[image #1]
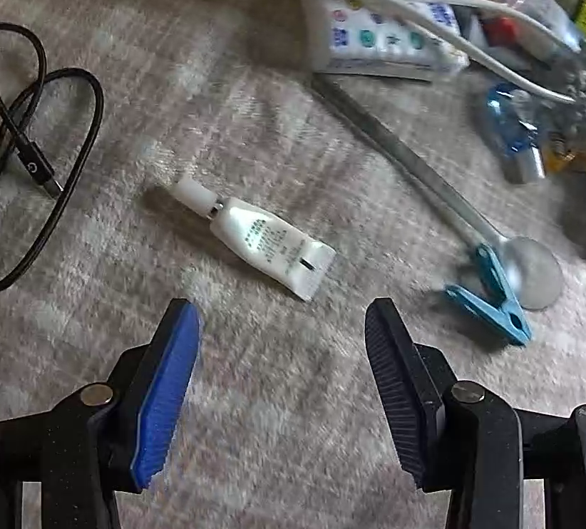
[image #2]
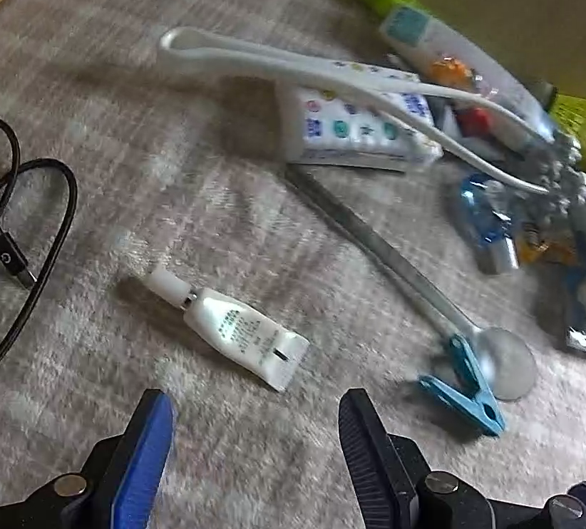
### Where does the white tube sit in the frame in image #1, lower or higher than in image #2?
higher

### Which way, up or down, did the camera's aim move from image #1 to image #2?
up

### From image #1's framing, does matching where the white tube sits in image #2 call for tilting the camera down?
no

